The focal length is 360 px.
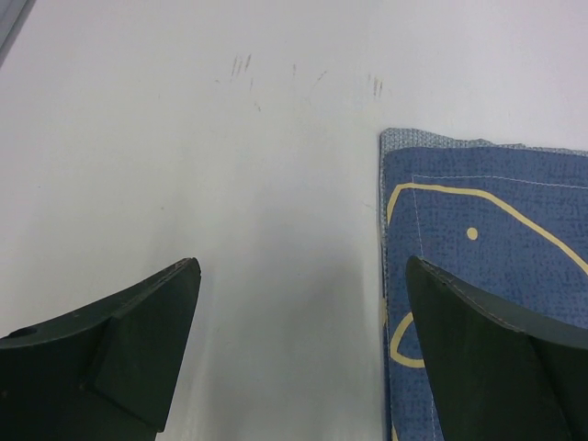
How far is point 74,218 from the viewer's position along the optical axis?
20.2cm

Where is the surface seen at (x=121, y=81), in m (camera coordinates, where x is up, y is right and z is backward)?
(0.095, -0.120, -0.242)

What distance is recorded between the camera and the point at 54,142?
223 millimetres

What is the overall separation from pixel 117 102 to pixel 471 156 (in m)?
0.23

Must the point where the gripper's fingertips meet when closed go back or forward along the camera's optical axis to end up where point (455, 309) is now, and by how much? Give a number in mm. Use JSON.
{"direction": "back", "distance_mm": 49}

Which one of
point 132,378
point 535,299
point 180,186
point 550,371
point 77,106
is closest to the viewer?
point 550,371

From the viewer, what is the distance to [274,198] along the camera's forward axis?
0.20 metres

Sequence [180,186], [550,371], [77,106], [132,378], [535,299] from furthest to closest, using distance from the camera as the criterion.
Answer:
[77,106]
[180,186]
[535,299]
[132,378]
[550,371]

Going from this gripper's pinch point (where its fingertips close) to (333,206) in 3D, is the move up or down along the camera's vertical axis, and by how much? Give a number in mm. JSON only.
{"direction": "up", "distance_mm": 27}

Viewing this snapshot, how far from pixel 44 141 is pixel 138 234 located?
96 millimetres

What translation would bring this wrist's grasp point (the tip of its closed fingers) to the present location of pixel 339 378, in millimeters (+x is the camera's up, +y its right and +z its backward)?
(-54, 18, -18)

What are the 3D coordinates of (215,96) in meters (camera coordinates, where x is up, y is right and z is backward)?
(0.082, -0.055, -0.235)

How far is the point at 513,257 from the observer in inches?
7.38

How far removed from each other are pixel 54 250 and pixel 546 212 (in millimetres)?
273

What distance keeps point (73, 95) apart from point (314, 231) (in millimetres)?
188

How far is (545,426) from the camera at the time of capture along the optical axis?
2.64 inches

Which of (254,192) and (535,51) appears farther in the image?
(535,51)

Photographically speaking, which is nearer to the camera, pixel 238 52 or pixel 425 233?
pixel 425 233

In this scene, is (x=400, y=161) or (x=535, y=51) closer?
(x=400, y=161)

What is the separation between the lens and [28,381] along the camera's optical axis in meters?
0.06

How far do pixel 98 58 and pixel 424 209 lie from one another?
0.24 metres

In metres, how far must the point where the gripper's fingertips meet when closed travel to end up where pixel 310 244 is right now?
0.04

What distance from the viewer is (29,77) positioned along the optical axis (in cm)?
24.5

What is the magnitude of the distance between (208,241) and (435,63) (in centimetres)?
19.3

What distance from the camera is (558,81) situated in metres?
0.24

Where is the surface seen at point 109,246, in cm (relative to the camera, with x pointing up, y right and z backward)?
(-1.4, -10.4, -19.5)

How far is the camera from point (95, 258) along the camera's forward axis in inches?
7.59
